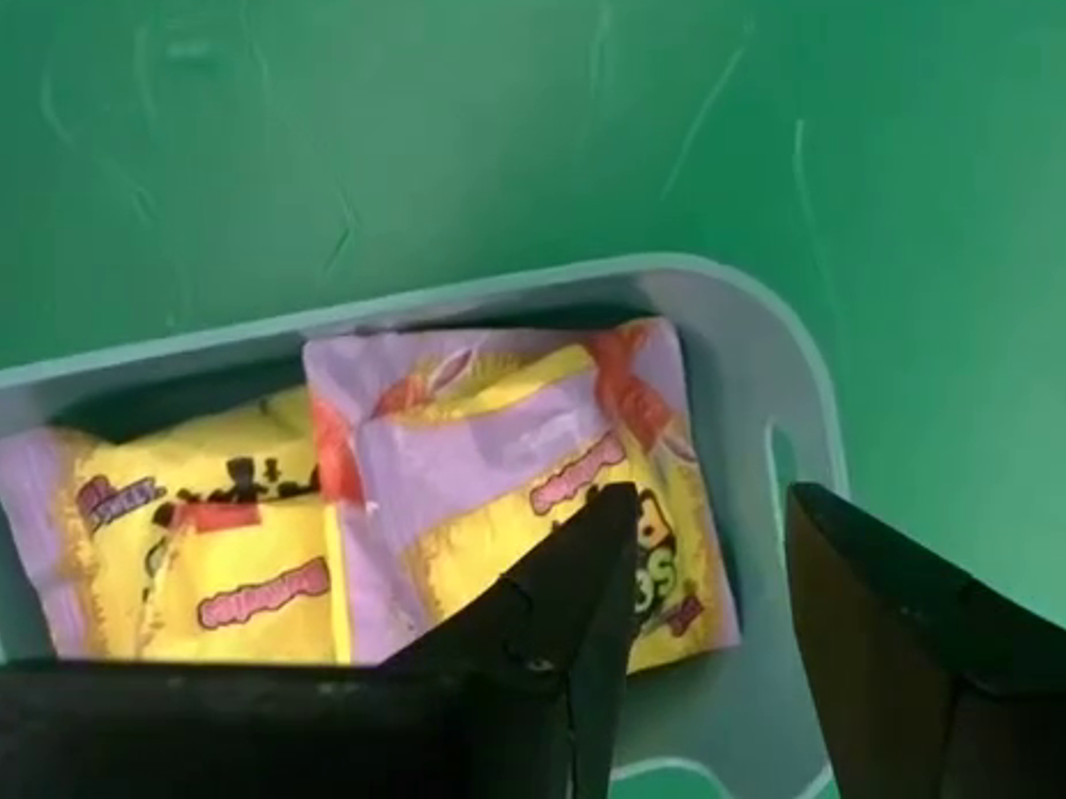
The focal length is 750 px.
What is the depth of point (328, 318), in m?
0.165
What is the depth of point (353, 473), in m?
0.135
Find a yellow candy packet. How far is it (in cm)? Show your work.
Location: (235, 611)
Endpoints: (155, 579), (330, 579)
Size in pixels = 330 − 155 = 175 px
Actual size ≈ 3.1 cm
Depth = focal length × actual size / size in pixels = 750 × 3.1 / 175 = 13.3 cm
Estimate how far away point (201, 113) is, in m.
0.159
